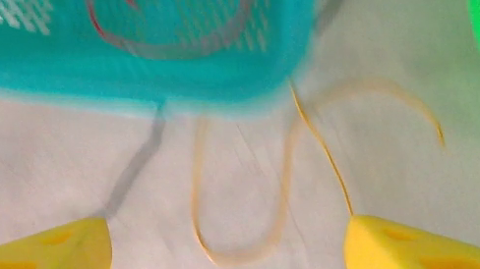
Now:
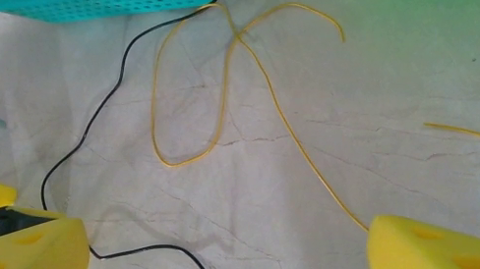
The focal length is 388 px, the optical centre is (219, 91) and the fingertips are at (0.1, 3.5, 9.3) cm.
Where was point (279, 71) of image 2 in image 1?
[356, 171]
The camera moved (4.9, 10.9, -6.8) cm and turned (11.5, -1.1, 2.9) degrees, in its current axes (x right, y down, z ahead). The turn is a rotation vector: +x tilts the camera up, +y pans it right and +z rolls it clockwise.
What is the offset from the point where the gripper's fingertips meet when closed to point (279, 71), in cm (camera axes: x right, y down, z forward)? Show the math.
In image 1: (356, 171)
Lens distortion: small
Without the rotation = (356, 171) rotated by (-11.5, 1.1, -2.9) degrees = (380, 250)
Shift in y = 250 - 71 = 179 px
Pixels from centre = 250 - 91 = 159 px
Depth = (focal length * move down - pixels from centre * move ahead) / shift = (388 * 10.9 - 159 * (-6.8)) / 179 = (4229.2 - (-1081.2)) / 179 = 5310.4 / 179 = 29.7 cm
Right of the camera = (x - centre x) * depth / focal length = (279 - 219) * 29.7 / 388 = 4.6 cm
Down from the camera = (y - centre y) * depth / focal length = (71 - 91) * 29.7 / 388 = -1.5 cm
From the fingertips = (right, down, depth) - fingertips = (4.6, -1.5, 29.7) - (0.1, 3.5, 9.3) = (4.5, -5.0, 20.4) cm
Would closing now pinch that exact spot? no
